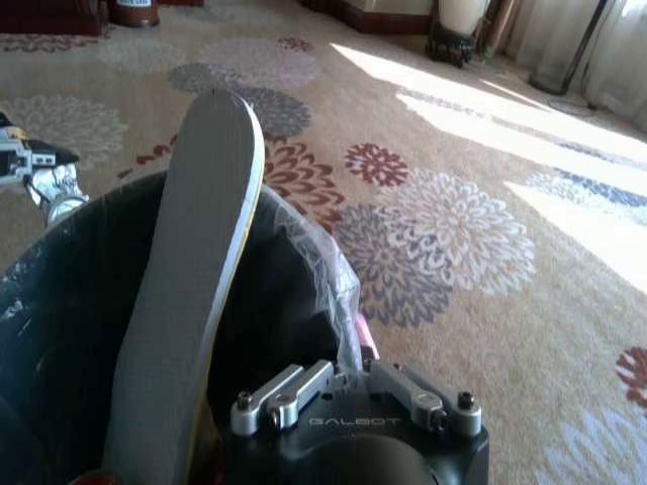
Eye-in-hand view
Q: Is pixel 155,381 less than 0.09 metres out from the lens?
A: No
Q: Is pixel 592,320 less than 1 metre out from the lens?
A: Yes
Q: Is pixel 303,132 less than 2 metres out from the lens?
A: Yes
